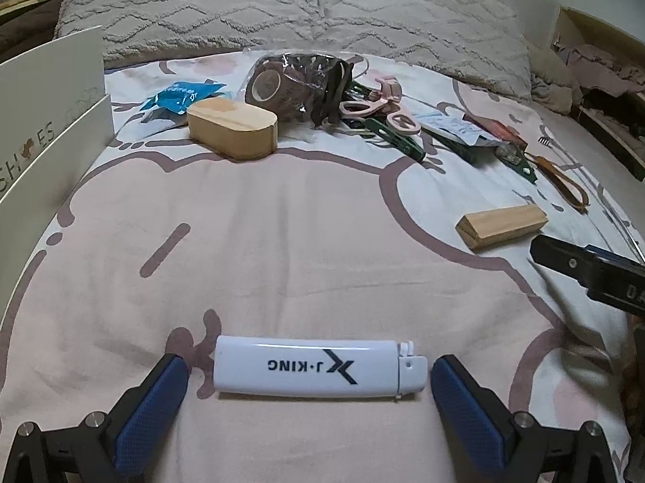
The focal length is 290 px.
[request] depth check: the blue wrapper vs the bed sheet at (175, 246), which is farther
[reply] The blue wrapper.
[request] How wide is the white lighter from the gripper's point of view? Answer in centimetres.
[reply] Roughly 2.0 cm.
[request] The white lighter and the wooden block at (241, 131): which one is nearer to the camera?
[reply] The white lighter.
